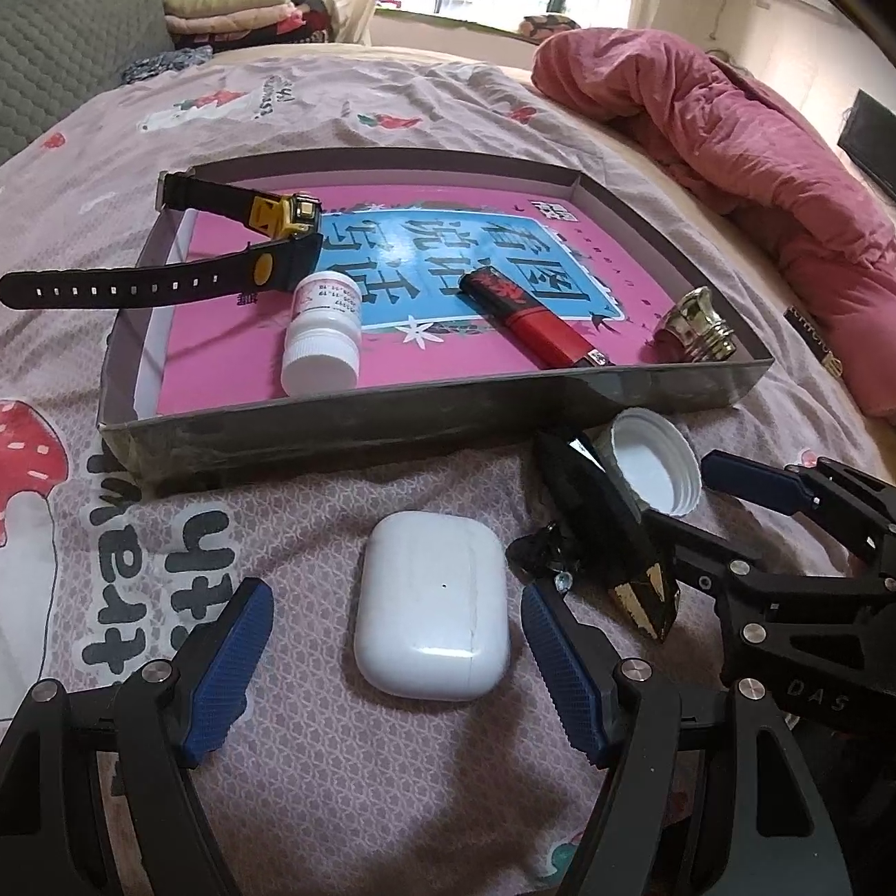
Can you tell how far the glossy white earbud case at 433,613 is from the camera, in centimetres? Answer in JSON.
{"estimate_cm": 10.9}
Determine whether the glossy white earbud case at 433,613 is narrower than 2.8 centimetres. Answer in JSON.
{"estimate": false}
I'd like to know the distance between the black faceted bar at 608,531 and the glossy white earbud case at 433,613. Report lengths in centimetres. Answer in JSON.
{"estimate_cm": 6.4}
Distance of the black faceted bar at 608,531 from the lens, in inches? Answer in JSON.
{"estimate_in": 5.0}
